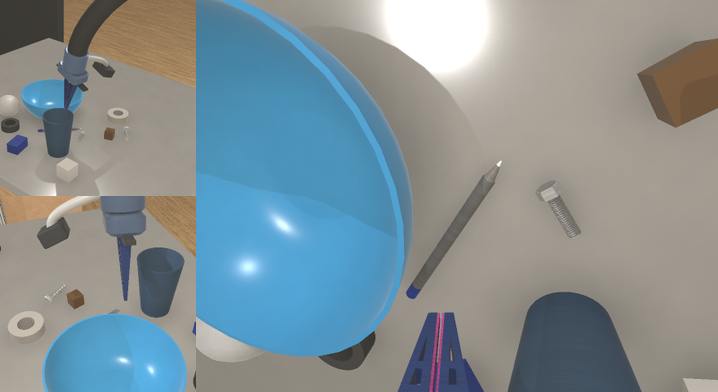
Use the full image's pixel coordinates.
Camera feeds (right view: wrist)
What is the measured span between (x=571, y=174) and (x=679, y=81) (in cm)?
6.5

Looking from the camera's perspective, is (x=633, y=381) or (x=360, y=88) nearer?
(x=360, y=88)

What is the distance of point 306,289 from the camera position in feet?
0.719

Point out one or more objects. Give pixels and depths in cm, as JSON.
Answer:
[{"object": "block", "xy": [684, 84], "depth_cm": 12.7}, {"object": "pen", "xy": [454, 230], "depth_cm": 20.0}, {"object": "bolt", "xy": [559, 207], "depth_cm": 17.6}, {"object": "bowl", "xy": [292, 188], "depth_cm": 22.7}]

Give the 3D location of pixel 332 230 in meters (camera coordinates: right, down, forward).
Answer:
(-0.090, 0.025, 0.229)

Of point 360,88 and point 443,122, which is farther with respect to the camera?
point 443,122

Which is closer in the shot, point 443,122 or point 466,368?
point 443,122

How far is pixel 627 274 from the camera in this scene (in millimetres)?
190

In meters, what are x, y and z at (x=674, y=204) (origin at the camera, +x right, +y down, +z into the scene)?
(0.116, 0.004, 0.168)

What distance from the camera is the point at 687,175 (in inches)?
6.37

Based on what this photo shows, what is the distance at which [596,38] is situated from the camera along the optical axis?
0.150 meters

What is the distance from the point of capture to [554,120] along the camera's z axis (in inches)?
6.63

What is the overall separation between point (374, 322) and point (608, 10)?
185 millimetres

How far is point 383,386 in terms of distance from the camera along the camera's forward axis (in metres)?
0.292

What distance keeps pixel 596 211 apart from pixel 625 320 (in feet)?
0.262

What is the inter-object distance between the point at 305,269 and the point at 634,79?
235mm

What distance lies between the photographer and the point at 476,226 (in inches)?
8.04

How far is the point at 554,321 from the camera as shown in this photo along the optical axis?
180mm
